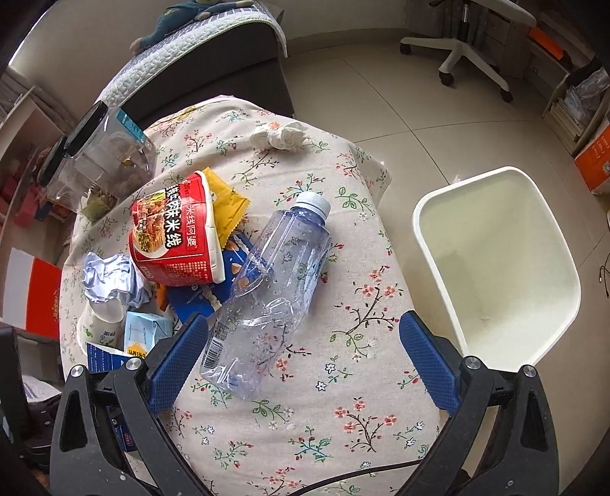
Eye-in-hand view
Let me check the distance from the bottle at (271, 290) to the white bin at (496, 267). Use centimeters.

40.3 cm

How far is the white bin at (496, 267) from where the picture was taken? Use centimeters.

32.4 cm

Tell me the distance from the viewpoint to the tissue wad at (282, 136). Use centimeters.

24.0 cm

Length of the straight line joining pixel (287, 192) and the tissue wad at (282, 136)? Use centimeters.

6.5 cm

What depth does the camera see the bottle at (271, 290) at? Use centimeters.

17.2 cm

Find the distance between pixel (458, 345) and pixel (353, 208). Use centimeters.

16.7 cm

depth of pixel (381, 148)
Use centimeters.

57.1 cm

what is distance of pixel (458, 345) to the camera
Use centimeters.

16.6 cm

